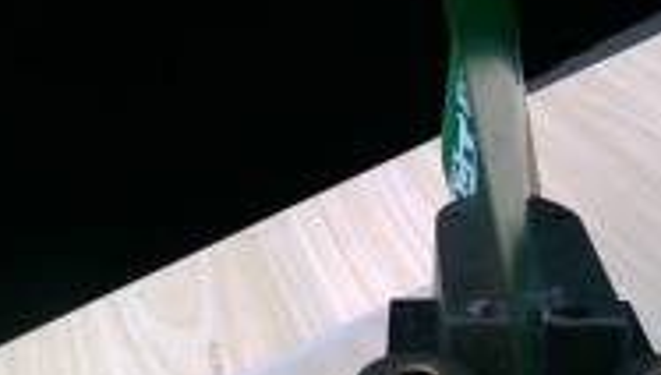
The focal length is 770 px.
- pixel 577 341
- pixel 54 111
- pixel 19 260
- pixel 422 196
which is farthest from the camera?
pixel 19 260

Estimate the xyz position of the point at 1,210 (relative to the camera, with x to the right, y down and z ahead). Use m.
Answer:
(-0.330, 0.023, 0.826)

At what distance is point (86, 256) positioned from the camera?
0.889m

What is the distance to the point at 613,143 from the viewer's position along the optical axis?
0.388m

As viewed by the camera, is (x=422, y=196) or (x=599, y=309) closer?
(x=599, y=309)

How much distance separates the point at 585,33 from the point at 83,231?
29.74 inches

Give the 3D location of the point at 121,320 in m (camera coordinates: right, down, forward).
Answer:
(-0.102, 0.066, 0.396)

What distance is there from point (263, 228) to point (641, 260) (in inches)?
7.64

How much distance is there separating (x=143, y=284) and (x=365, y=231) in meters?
0.119

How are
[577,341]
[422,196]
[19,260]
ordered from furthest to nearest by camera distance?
[19,260] → [422,196] → [577,341]

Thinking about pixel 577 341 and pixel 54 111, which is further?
pixel 54 111

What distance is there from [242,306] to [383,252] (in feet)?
0.239

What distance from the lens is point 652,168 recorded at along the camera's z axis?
0.368m

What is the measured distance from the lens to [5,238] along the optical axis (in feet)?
2.772

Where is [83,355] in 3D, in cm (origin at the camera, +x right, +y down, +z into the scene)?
(-11.7, 8.1, 38.6)

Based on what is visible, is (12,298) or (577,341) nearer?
(577,341)

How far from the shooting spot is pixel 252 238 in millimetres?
412

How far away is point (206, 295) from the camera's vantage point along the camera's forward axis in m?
0.391

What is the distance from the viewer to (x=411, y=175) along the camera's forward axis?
16.25 inches

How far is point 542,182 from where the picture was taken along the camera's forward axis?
0.380 metres

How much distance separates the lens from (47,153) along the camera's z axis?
31.79 inches

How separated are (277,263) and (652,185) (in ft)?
0.622
